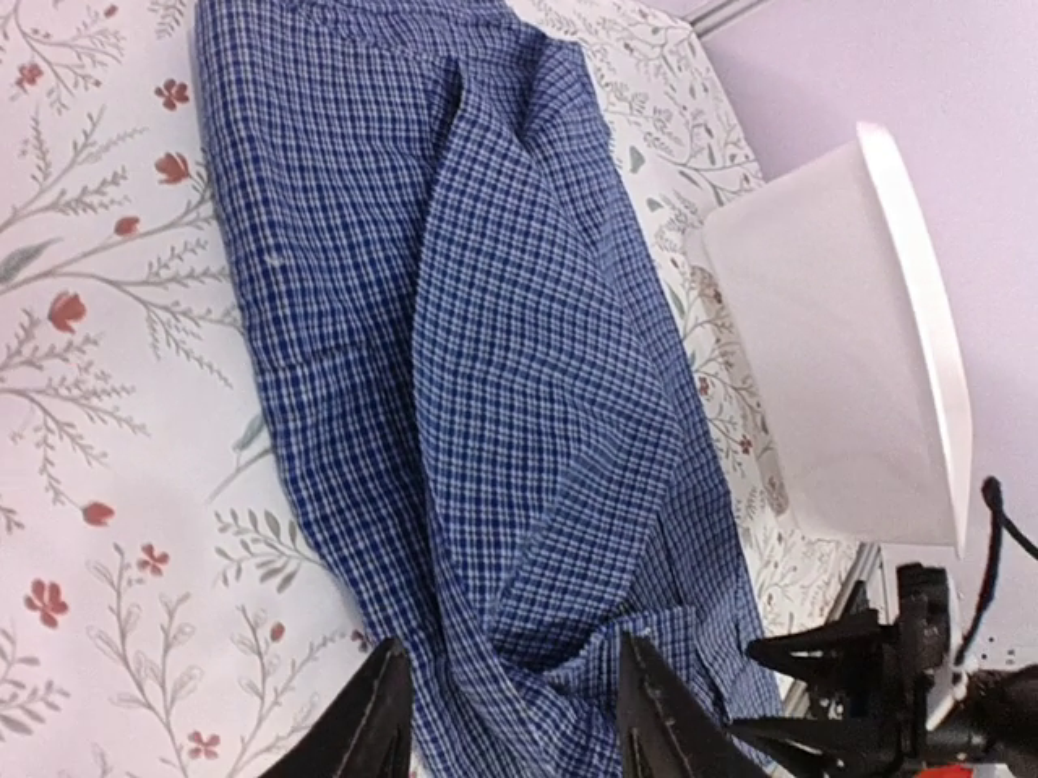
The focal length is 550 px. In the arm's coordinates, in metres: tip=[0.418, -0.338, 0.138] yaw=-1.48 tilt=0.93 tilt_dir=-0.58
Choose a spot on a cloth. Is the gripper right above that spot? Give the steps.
Cloth: at (484, 414)
Where the gripper would land: (293, 576)
Error right in the picture ≈ 0.070 m
Error up in the picture ≈ 0.069 m
Picture right, in the arm's axes = (cos(yaw), sin(yaw)) = (cos(-1.48), sin(-1.48)) = (0.091, -0.996)
Picture up, in the arm's axes = (-sin(yaw), cos(yaw)) = (0.996, 0.091)
Move = error right × picture right + error up × picture up = 0.070 × (0.091, -0.996) + 0.069 × (0.996, 0.091) = (0.075, -0.063) m
Goal = tip + move = (0.418, -0.338) + (0.075, -0.063) = (0.493, -0.401) m
Distance to move = √(0.075² + (-0.063)²) = 0.098 m
Lined up (within 0.02 m)? 0.098 ≥ 0.02, so no
